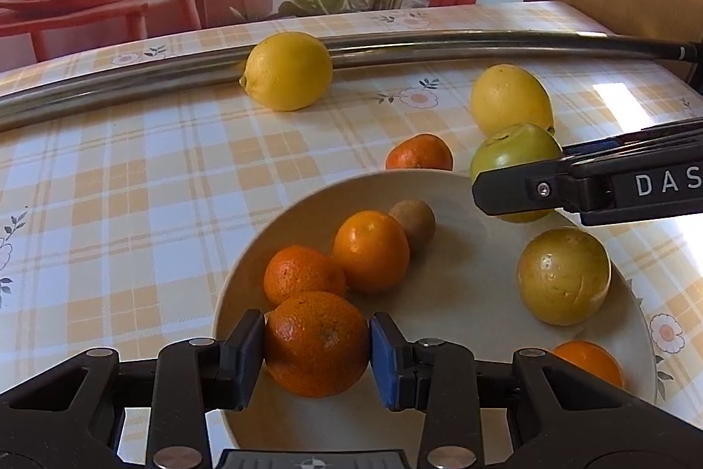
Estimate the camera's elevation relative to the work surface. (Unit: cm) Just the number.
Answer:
18.6
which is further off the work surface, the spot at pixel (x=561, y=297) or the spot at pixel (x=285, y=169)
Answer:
spot at pixel (x=561, y=297)
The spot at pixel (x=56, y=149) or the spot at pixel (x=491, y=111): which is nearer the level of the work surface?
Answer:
spot at pixel (x=56, y=149)
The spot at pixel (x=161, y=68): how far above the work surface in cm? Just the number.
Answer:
2.5
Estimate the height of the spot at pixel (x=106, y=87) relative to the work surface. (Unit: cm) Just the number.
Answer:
1.9
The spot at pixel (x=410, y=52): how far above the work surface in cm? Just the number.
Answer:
1.5
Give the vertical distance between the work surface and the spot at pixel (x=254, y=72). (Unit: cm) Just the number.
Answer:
3.5
